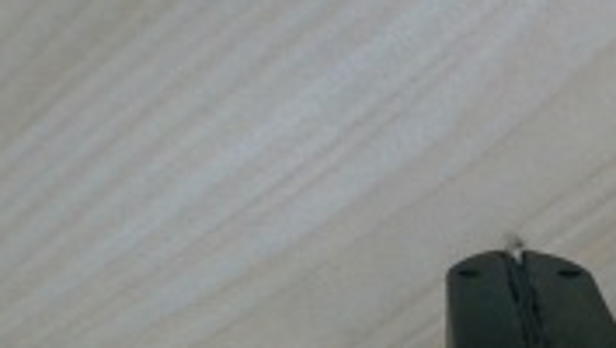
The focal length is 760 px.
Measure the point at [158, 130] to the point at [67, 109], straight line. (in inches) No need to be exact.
1

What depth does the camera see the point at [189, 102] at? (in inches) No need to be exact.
8

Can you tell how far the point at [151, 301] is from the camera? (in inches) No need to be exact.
8

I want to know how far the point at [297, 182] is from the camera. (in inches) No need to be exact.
7

